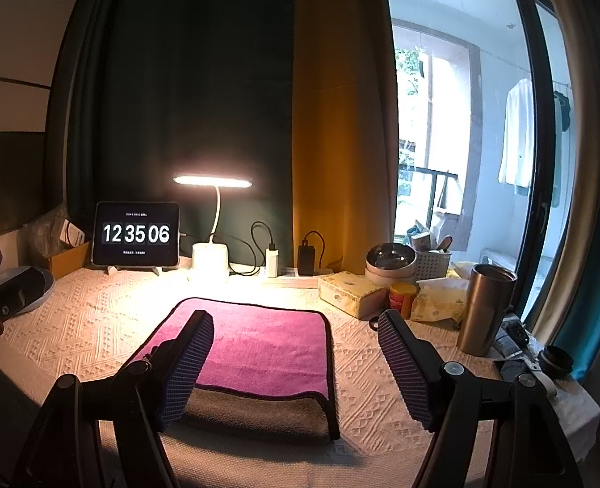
For the surface at x=154, y=292 and the surface at x=245, y=281, which is farther from the camera? The surface at x=245, y=281
For the surface at x=478, y=346 and the surface at x=81, y=162, which is farther from the camera? The surface at x=81, y=162
For the surface at x=121, y=136 and the surface at x=424, y=386, which is farther from the camera? The surface at x=121, y=136
Measure how far the surface at x=154, y=292 and the surface at x=478, y=346 are from each other. 66.1 centimetres
Is distance camera to the surface at x=249, y=276 smaller than 50 centimetres? Nope
